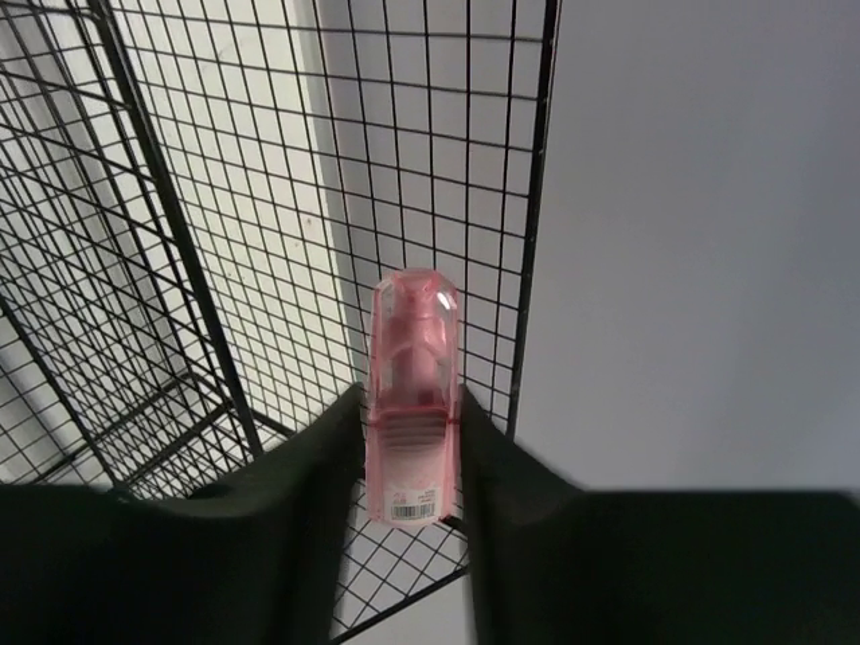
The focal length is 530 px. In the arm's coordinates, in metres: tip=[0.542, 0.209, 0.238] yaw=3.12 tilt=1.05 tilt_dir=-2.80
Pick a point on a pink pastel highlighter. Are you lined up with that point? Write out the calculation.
Pink pastel highlighter: pixel (415, 363)
Going straight down, the gripper lands at: (16, 229)
Error right in the image ~ -0.008 m (measured parallel to the ground, though from here the point appears right of the landing spot)
Error up in the image ~ 0.018 m (measured parallel to the ground, though from here the point appears below the landing spot)
Image right, in the arm's axes = (cos(yaw), sin(yaw)) = (cos(3.12), sin(3.12)) = (-1.000, 0.022)
Image up, in the arm's axes = (-sin(yaw), cos(yaw)) = (-0.022, -1.000)
Move = error right * image right + error up * image up = -0.008 * (-1.000, 0.022) + 0.018 * (-0.022, -1.000) = (0.008, -0.018) m
Target = tip + move = (0.542, 0.209) + (0.008, -0.018) = (0.550, 0.191) m
Length of the move = sqrt(0.008**2 + (-0.018)**2) = 0.01970 m
Lined up (within 0.02 m)? 0.01970 < 0.02, so yes
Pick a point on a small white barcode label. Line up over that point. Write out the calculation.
Small white barcode label: pixel (415, 509)
Going straight down, the gripper lands at: (16, 229)
Error right in the image ~ -0.015 m (measured parallel to the ground, though from here the point appears right of the landing spot)
Error up in the image ~ -0.026 m
Image right, in the arm's axes = (cos(yaw), sin(yaw)) = (cos(3.12), sin(3.12)) = (-1.000, 0.022)
Image up, in the arm's axes = (-sin(yaw), cos(yaw)) = (-0.022, -1.000)
Move = error right * image right + error up * image up = -0.015 * (-1.000, 0.022) + (-0.026) * (-0.022, -1.000) = (0.016, 0.026) m
Target = tip + move = (0.542, 0.209) + (0.016, 0.026) = (0.558, 0.235) m
Length of the move = sqrt(0.016**2 + 0.026**2) = 0.031 m
Already lined up (within 0.02 m)? 0.031 >= 0.02, so no
